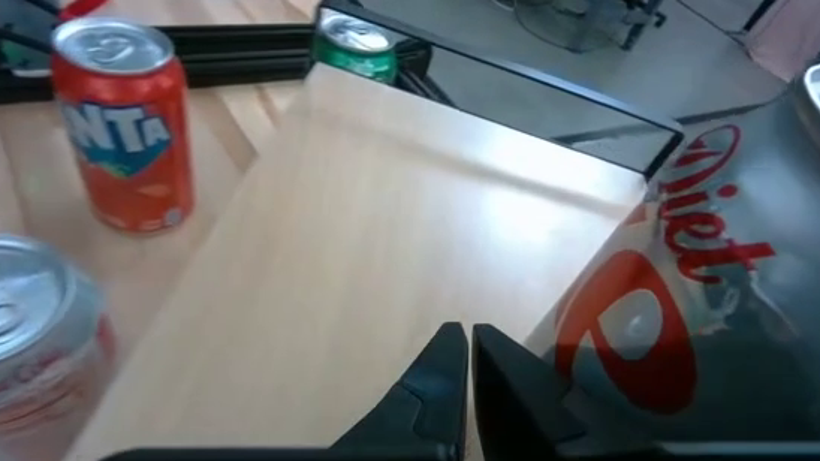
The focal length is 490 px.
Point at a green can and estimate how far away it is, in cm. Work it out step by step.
Position in the image: (356, 50)
Opposite edges: (314, 32), (397, 59)
Span in pixels = sqrt((397 - 314)^2 + (59 - 32)^2) = 87 px
True span: about 6.0 cm
Depth = focal length * true span / span in pixels = 490 * 6.0 / 87 = 33.8 cm
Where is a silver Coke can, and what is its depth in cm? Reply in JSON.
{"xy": [17, 345], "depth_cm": 15.2}
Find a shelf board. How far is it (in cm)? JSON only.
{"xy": [377, 225], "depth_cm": 19.7}
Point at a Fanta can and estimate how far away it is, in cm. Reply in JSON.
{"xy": [123, 136], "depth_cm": 26.5}
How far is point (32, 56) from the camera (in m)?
0.370
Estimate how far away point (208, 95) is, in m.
0.445
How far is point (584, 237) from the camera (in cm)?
23.1
